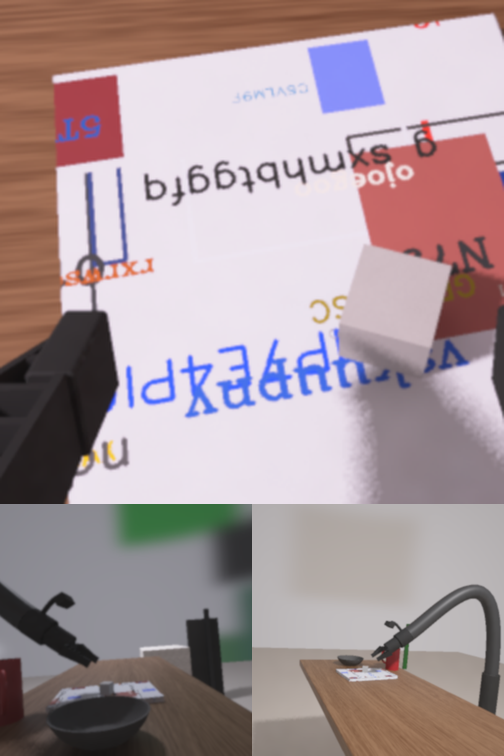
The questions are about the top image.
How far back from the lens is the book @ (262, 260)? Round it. ~24 centimeters.
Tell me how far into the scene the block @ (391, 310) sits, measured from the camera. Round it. ~20 centimeters.
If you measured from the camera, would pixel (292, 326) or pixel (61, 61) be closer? Pixel (292, 326).
